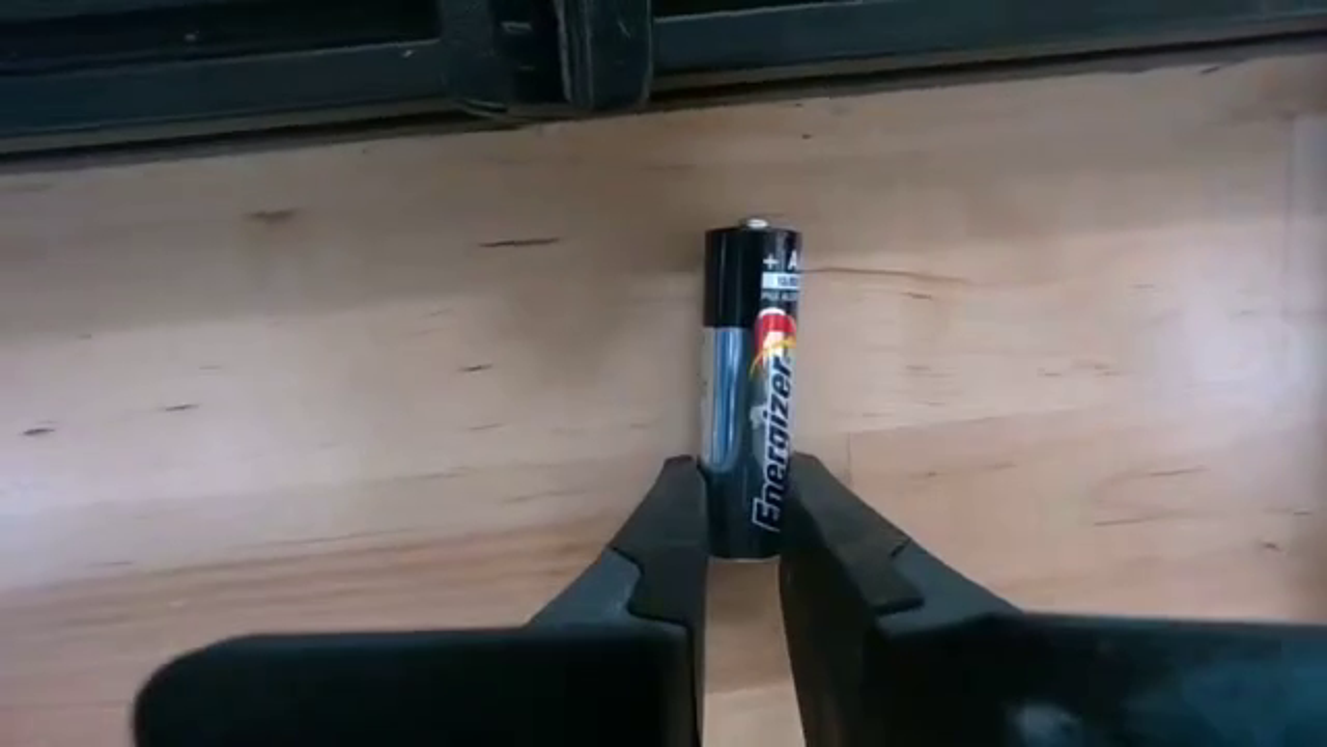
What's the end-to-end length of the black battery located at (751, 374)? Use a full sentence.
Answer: Measured along its longest side, the black battery located at (751, 374) is about 4.7 cm.
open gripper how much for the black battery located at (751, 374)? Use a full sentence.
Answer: The estimated width of the black battery located at (751, 374) is 1.2 cm.
